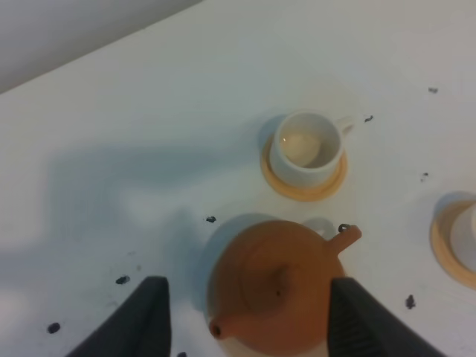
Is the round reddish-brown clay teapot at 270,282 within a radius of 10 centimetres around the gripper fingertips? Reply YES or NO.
NO
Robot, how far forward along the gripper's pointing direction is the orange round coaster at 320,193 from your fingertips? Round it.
24 centimetres
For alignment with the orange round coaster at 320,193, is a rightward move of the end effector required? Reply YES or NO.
YES
